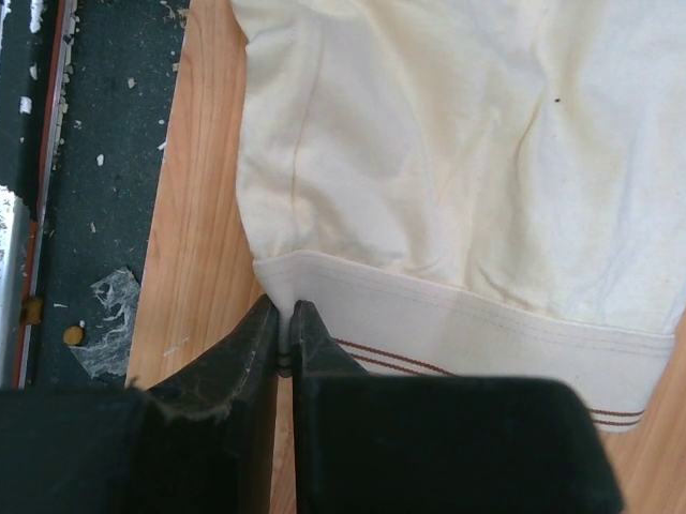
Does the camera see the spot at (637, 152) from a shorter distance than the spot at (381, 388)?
no
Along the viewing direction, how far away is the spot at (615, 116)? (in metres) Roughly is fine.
0.15 m
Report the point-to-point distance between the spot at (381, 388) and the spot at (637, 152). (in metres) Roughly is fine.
0.15 m
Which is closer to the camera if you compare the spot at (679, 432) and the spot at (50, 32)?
the spot at (50, 32)
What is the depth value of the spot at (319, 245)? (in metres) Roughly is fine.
0.14 m
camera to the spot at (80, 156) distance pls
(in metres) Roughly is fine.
0.15 m
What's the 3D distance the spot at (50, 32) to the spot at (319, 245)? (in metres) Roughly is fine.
0.10 m
